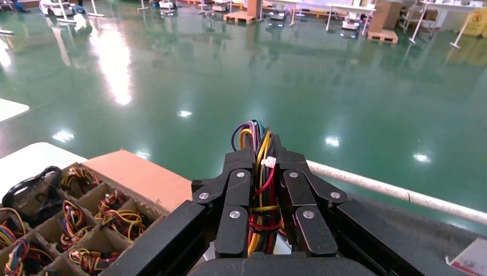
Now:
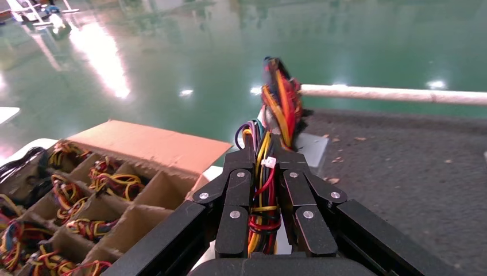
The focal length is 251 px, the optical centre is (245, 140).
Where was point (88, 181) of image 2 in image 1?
[94, 211]
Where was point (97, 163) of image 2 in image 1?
[107, 196]
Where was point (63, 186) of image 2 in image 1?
[72, 212]
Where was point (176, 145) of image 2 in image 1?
[181, 191]
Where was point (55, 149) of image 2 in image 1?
[69, 172]
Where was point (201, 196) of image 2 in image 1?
on the gripper
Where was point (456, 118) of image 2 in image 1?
[425, 217]
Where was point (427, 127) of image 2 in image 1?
[400, 220]
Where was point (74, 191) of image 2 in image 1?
[80, 218]
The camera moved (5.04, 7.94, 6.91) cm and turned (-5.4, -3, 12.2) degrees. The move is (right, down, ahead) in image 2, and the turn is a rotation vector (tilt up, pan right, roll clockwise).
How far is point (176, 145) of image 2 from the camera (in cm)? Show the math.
Same point in image 1: (181, 191)
Lens distortion: small
Without the rotation = (181, 191) rotated by (5.4, 3, -12.2) degrees = (205, 177)
Shift in y = 177 − 145 = 32 px
Pixels from centre = 177 − 140 = 37 px
Depth = (focal length × move down − pixels from centre × move ahead) ÷ shift = (251 × 7.94 − 37 × 6.91) ÷ 32 = (1992.94 − 255.67) ÷ 32 = 1737.27 ÷ 32 = 54.3 cm
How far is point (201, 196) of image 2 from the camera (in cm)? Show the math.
Same point in image 1: it moves with the camera, so can't triangulate
Depth by eye ≈ 10.4 cm
